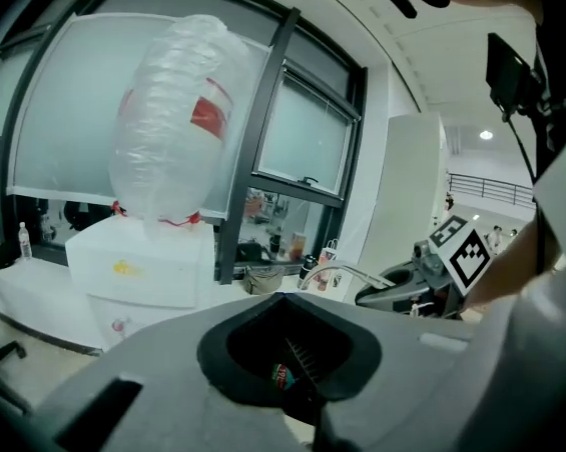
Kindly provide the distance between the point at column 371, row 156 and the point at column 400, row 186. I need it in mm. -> around 380 mm
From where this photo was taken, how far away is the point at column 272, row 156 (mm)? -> around 931 mm
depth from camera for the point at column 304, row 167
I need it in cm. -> around 107.0 cm
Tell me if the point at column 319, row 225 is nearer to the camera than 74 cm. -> no
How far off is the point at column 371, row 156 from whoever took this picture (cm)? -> around 110.0 cm
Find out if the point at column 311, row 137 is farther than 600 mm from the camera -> yes
